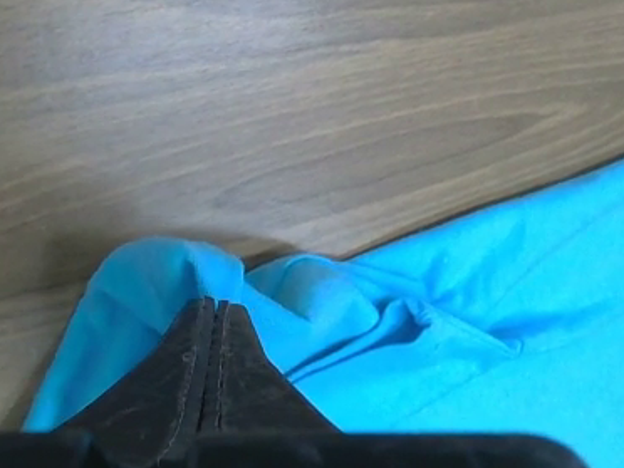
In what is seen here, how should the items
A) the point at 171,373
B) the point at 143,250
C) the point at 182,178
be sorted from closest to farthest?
the point at 171,373
the point at 143,250
the point at 182,178

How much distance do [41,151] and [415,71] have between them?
5.39 inches

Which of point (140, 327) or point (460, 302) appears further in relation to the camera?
point (460, 302)

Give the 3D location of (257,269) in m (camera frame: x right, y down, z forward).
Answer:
(-0.018, 0.012, 0.218)

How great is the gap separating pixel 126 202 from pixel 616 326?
0.877ft

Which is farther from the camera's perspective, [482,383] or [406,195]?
[482,383]

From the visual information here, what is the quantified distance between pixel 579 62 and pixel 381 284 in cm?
14.2

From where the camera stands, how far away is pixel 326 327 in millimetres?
210

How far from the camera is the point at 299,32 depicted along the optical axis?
0.213 metres

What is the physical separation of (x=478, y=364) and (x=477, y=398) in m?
0.024

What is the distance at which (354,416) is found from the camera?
245mm

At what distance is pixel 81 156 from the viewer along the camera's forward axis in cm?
18.0

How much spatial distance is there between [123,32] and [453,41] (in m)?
0.129

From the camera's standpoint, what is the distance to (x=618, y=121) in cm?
32.0

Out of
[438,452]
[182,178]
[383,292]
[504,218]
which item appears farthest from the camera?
[504,218]

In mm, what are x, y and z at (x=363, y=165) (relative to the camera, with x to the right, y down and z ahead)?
(18, -25, 239)

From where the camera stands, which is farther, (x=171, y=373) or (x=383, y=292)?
(x=383, y=292)

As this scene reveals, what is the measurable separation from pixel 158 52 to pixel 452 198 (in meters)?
0.134

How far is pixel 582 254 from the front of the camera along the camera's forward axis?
31.3 cm

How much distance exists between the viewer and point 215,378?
95 mm

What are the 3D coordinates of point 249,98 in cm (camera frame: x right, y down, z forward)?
(-2.0, -4.3, 20.7)

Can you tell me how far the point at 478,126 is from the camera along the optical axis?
0.882 ft

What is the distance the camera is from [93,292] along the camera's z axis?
0.177 meters
